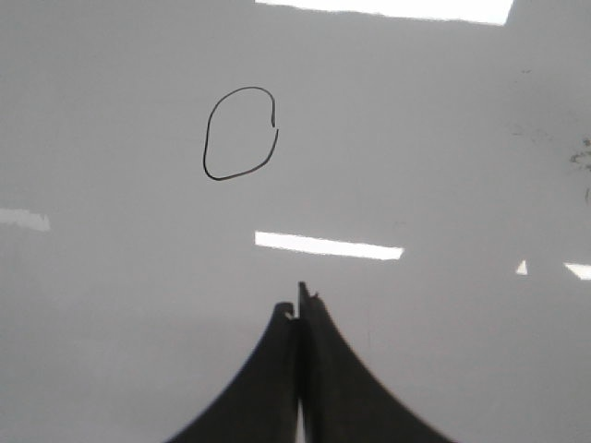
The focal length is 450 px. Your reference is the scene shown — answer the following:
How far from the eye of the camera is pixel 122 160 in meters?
0.396

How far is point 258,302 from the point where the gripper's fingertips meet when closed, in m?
0.257

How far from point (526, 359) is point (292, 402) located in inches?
13.37

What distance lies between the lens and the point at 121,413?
0.359m

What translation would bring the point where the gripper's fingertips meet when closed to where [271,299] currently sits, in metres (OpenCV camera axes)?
(-0.023, 0.040, 0.251)

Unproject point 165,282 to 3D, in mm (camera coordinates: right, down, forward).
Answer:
(-110, 59, 374)

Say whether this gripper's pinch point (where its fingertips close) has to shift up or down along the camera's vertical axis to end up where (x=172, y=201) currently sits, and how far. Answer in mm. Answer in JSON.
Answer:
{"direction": "up", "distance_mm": 41}

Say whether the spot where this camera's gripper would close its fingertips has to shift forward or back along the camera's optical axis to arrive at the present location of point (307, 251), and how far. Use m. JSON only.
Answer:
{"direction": "forward", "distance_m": 0.257}

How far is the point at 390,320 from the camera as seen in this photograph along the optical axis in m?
0.362

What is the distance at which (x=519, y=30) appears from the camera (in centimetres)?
39.4

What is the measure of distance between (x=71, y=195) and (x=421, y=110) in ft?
1.021

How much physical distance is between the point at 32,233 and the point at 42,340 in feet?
0.295

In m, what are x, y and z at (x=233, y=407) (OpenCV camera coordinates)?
(-0.010, 0.030, 0.070)

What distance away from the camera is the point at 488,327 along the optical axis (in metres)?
0.360

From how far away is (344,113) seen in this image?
1.295 ft

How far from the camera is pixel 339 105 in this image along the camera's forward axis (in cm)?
39.6

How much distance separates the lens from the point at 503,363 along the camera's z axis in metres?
0.356

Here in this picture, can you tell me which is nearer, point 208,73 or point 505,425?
point 505,425

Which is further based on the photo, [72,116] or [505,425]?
[72,116]

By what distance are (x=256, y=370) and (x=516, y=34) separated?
1.347 feet

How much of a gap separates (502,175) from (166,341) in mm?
310

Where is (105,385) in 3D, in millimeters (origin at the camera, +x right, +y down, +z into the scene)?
(-154, 138, 363)

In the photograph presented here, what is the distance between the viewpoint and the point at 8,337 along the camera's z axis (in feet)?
1.225

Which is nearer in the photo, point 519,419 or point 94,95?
point 519,419

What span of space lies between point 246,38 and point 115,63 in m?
0.119
